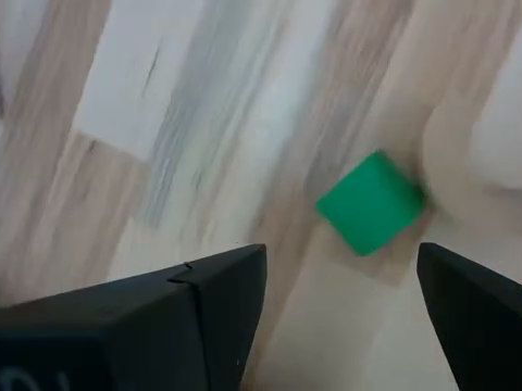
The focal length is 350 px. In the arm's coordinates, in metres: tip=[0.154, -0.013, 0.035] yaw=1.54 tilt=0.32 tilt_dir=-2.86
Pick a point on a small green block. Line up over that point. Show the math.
Small green block: at (371, 204)
Where the gripper would land: (345, 241)
Gap right in the picture: about 0.011 m
Gap up in the picture: about 0.015 m
Picture right, in the arm's axes = (cos(yaw), sin(yaw)) = (cos(1.54), sin(1.54)) = (0.031, 1.000)
Picture up, in the arm's axes = (-sin(yaw), cos(yaw)) = (-1.000, 0.031)
Move = gap right * picture right + gap up * picture up = 0.011 * (0.031, 1.000) + 0.015 * (-1.000, 0.031) = (-0.015, 0.011) m
Target = tip + move = (0.154, -0.013) + (-0.015, 0.011) = (0.139, -0.002) m
Length of the move = sqrt((-0.015)^2 + 0.011^2) = 0.019 m
Lined up before moving (within 0.02 m)? 0.019 < 0.02, so yes
